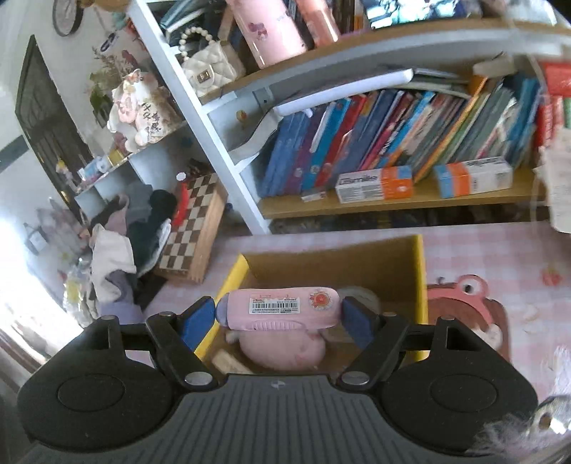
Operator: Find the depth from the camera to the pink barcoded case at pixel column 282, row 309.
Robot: About 0.137 m from the camera.
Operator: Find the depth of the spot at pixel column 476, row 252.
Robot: About 0.326 m from the camera.
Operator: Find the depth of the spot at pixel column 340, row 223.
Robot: About 0.594 m from the camera.
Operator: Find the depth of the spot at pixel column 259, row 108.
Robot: About 0.682 m from the camera.
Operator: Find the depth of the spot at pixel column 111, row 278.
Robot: About 0.571 m from the camera.
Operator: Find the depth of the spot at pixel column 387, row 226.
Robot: About 0.561 m from the camera.
